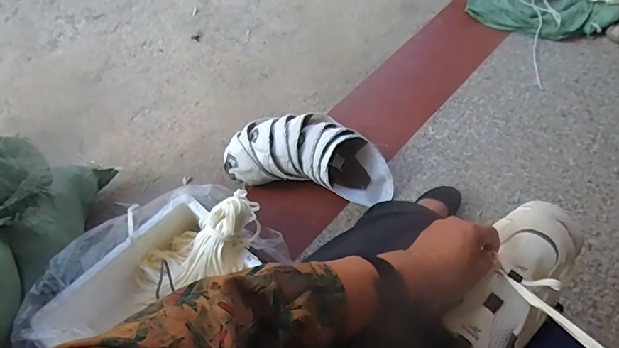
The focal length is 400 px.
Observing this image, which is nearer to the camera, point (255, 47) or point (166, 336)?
point (166, 336)

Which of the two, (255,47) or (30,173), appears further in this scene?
(255,47)

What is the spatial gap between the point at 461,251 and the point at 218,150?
2.616ft

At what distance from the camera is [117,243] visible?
2.488 ft

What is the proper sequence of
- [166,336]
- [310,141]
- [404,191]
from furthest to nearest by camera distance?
1. [404,191]
2. [310,141]
3. [166,336]

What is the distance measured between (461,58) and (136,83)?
3.295ft

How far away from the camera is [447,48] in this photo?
122.8 cm

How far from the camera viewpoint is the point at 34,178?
74.9 cm

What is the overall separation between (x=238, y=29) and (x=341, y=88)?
0.45m

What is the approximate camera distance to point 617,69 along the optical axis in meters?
1.22

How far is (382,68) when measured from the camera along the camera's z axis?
3.896 feet

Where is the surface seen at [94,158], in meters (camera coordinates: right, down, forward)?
(-0.580, -0.042, 1.088)

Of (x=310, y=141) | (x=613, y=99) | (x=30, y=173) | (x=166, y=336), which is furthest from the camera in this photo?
(x=613, y=99)

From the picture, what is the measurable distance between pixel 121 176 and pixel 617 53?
152.0 centimetres

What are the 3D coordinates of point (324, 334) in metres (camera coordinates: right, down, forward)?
(0.012, 0.131, 0.321)

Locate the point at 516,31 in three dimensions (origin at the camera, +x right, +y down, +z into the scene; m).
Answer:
(0.657, -0.450, 1.260)

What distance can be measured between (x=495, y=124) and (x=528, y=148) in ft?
0.35

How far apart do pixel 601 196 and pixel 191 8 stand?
4.637 ft

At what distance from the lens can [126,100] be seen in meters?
1.22

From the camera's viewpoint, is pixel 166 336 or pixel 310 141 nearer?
pixel 166 336

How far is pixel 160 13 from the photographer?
144.4 centimetres

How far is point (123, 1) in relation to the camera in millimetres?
1474

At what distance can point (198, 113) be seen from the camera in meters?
1.16
